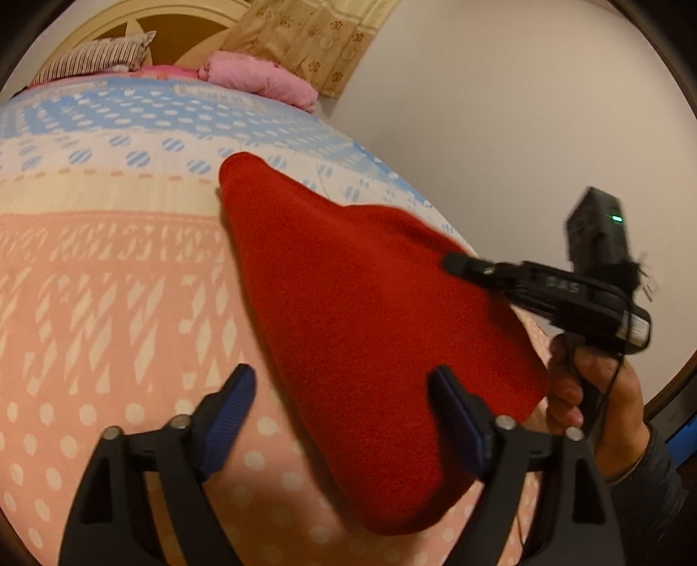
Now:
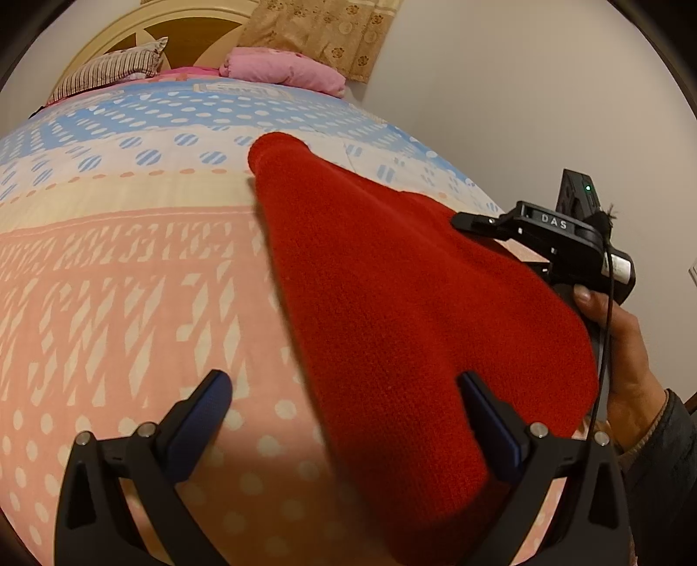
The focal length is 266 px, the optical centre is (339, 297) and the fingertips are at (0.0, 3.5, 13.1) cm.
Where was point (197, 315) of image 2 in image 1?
[196, 311]
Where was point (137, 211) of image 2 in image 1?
[131, 212]
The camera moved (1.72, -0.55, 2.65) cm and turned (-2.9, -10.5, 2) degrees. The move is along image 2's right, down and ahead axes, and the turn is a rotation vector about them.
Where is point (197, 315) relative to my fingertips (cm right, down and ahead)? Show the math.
In image 1: (196, 311)
Lens distortion: noticeable, but triangulation still works here
With the camera's turn undone = (196, 311) rotated by (2.9, 10.5, -2) degrees = (254, 301)
Shift in x = 254 - 197 = 57 px
Pixels from centre = 254 - 339 = -85 px
Depth = (focal length × move right - pixels from centre × move ahead) / shift = (266 × 1.72 - (-85) × 2.65) / 57 = (457.52 - (-225.25)) / 57 = 682.77 / 57 = 12.0 cm
Right of the camera ≈ -7.2 cm
Down from the camera ≈ 0.9 cm
Offset = (right, down, depth) - fingertips = (-7.2, 0.9, 12.0) - (0.0, 3.5, 13.1) = (-7.2, -2.6, -1.1) cm
Between the fingers? no
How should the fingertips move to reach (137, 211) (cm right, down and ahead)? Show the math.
In image 1: (131, 212)
Lens distortion: noticeable, but triangulation still works here
With the camera's turn undone = (131, 212) rotated by (2.9, 10.5, -2) degrees = (195, 213)
Shift in x = 195 - 137 = 58 px
Pixels from centre = 195 - 339 = -144 px
Depth = (focal length × move right - pixels from centre × move ahead) / shift = (266 × 1.72 - (-144) × 2.65) / 58 = (457.52 - (-381.6)) / 58 = 839.12 / 58 = 14.5 cm
Right of the camera ≈ -14.7 cm
Down from the camera ≈ -6.2 cm
Offset = (right, down, depth) - fingertips = (-14.7, -6.2, 14.5) - (0.0, 3.5, 13.1) = (-14.7, -9.7, 1.4) cm
Between the fingers? no
